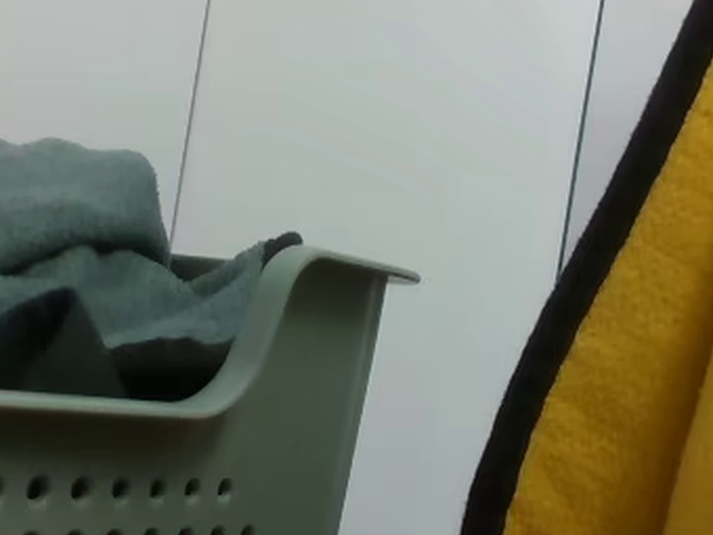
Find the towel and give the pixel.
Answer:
(701,420)

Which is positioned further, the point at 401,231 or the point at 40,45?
the point at 401,231

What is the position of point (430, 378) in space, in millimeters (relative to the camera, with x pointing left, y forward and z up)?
(-45, 783, -68)

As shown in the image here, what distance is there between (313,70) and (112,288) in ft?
1.190

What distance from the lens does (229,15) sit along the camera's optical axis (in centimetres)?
61.8

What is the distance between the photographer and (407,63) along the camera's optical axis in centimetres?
73.7

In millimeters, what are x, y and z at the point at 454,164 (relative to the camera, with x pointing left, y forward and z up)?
(-59, 783, 62)

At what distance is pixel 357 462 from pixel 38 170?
40.4 centimetres

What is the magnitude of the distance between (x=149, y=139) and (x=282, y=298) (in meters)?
0.337

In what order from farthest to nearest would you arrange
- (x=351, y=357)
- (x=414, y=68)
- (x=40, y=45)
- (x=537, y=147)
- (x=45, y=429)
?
(x=537, y=147), (x=414, y=68), (x=40, y=45), (x=351, y=357), (x=45, y=429)

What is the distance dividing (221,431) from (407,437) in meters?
0.514

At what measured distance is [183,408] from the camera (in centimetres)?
24.2

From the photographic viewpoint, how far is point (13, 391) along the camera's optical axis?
0.222 meters

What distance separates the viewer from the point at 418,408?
77.3 cm

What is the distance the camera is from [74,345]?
0.237 metres

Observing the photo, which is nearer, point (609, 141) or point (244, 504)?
point (244, 504)

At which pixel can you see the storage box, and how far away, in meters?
(30, 525), 0.224 meters

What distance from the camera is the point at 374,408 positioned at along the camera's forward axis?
0.738 metres

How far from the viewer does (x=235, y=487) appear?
269 millimetres
